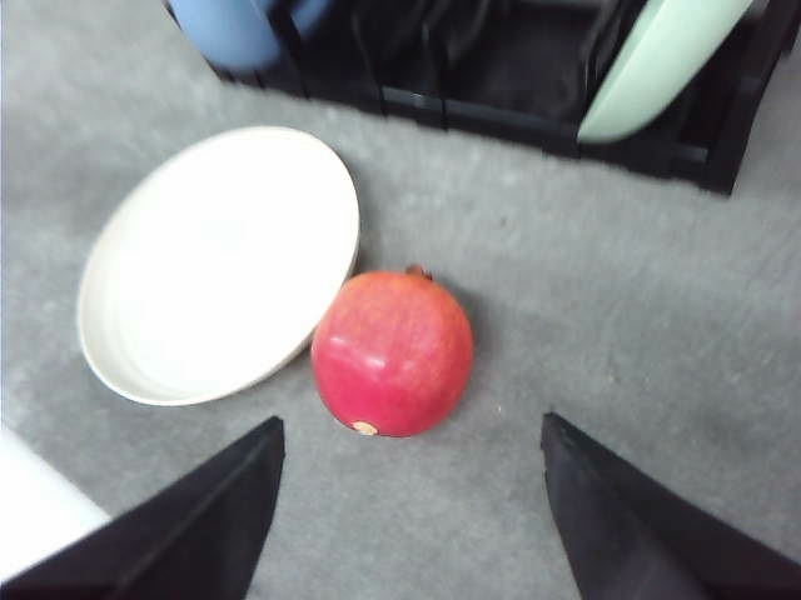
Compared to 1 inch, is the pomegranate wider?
yes
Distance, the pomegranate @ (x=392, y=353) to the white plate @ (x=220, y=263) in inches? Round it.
about 8 inches
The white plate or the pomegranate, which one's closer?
the pomegranate
